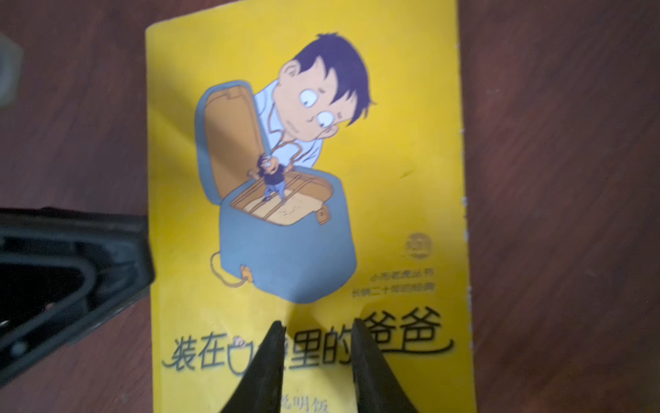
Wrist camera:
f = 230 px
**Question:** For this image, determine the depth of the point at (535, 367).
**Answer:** 8.7 cm.

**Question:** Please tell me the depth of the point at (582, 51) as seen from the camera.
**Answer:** 8.2 cm.

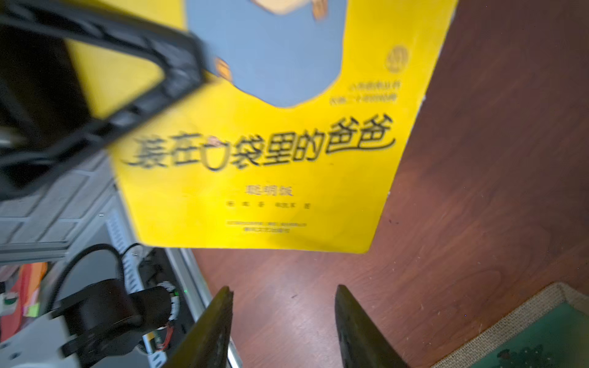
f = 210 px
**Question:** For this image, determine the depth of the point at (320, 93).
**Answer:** 8.9 cm.

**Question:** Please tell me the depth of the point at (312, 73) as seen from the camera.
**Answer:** 8.6 cm.

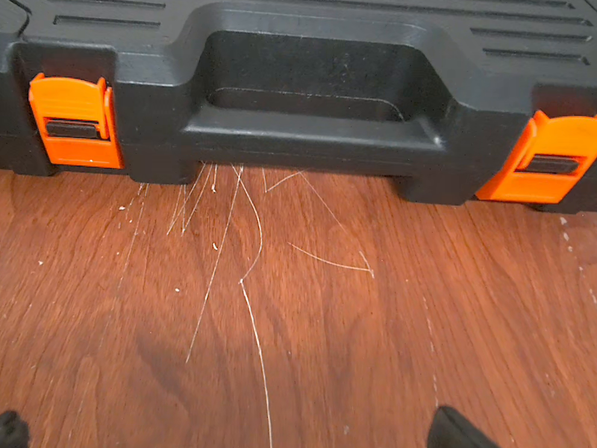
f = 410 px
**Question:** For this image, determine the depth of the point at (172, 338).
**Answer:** 16.7 cm.

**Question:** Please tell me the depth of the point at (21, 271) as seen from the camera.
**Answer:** 17.0 cm.

